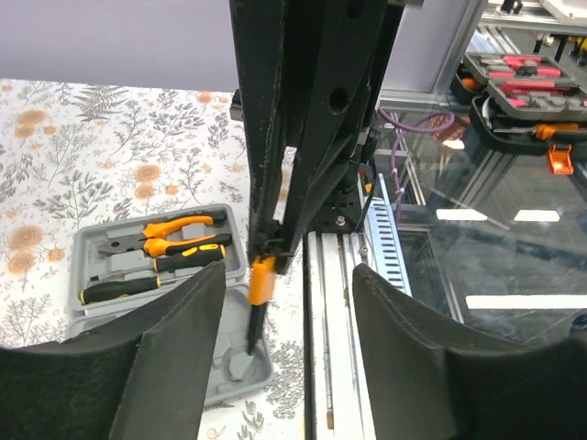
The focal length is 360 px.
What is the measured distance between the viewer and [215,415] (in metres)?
0.35

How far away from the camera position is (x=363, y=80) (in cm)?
15.2

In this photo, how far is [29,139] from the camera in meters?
0.59

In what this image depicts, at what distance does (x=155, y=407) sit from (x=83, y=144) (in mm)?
630

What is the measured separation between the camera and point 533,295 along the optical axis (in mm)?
468

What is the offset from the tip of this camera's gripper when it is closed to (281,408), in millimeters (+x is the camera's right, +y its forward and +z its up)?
(-11, 212, -169)

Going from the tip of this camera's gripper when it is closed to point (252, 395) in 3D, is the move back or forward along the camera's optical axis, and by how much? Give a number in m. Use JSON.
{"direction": "forward", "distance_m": 0.217}

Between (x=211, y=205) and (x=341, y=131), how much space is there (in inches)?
13.74

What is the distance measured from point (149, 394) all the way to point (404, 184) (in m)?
0.56

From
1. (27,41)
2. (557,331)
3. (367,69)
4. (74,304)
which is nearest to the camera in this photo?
(367,69)

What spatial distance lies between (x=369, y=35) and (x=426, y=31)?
68.0 centimetres

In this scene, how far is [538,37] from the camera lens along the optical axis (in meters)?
1.01

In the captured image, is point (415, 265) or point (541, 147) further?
point (541, 147)

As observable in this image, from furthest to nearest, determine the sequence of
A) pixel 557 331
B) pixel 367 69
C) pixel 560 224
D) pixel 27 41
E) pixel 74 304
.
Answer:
pixel 27 41
pixel 560 224
pixel 557 331
pixel 74 304
pixel 367 69

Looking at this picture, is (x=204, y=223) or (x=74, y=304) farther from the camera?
(x=204, y=223)

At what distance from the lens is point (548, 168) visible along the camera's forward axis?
2.099 ft

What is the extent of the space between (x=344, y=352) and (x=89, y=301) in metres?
0.29

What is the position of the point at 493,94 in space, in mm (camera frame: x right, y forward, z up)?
(382, 679, 250)

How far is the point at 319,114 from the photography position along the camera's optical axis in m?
0.14

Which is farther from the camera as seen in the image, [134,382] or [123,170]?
[123,170]

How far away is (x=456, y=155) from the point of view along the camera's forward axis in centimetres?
64.4

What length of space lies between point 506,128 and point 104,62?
2.601 feet

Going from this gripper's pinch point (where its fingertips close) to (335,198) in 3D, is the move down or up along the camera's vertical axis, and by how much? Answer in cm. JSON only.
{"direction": "up", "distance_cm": 5.8}

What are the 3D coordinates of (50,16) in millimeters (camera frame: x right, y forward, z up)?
(-451, 650, 385)

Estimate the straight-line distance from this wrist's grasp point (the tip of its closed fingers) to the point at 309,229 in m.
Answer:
0.36

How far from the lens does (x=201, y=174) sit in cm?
56.4

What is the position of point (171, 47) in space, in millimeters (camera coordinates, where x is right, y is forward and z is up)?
(-244, 693, 348)
